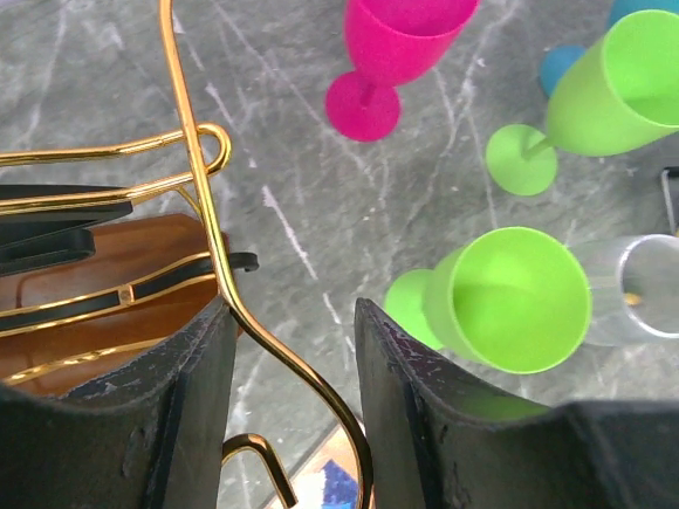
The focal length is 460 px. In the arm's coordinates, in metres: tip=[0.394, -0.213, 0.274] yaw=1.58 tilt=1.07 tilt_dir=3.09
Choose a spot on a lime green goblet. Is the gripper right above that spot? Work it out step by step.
Lime green goblet: pixel (615, 101)
Going straight down, the gripper lands at: (276, 330)
Offset right in the image ≈ 0.206 m
Offset up in the image ≈ 0.138 m
Image right, in the arm's axes = (cos(yaw), sin(yaw)) = (cos(1.58), sin(1.58)) = (-0.009, 1.000)
Image up, in the arm's axes = (-sin(yaw), cos(yaw)) = (-1.000, -0.009)
Move = offset right × image right + offset up × image up = 0.206 × (-0.009, 1.000) + 0.138 × (-1.000, -0.009) = (-0.140, 0.205) m
New position = tip + move = (0.394, -0.213) + (-0.140, 0.205) = (0.254, -0.008) m
Length of the move = √((-0.140)² + 0.205²) = 0.248 m
Lined up (within 0.02 m)? 0.248 ≥ 0.02, so no
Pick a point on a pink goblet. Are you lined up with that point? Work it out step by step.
Pink goblet: pixel (406, 12)
Going straight down, the gripper lands at: (276, 330)
Offset right in the image ≈ 0.091 m
Offset up in the image ≈ 0.235 m
Image right, in the arm's axes = (cos(yaw), sin(yaw)) = (cos(1.58), sin(1.58)) = (-0.009, 1.000)
Image up, in the arm's axes = (-sin(yaw), cos(yaw)) = (-1.000, -0.009)
Move = offset right × image right + offset up × image up = 0.091 × (-0.009, 1.000) + 0.235 × (-1.000, -0.009) = (-0.236, 0.089) m
New position = tip + move = (0.394, -0.213) + (-0.236, 0.089) = (0.158, -0.124) m
Length of the move = √((-0.236)² + 0.089²) = 0.252 m
Lined up (within 0.02 m)? 0.252 ≥ 0.02, so no
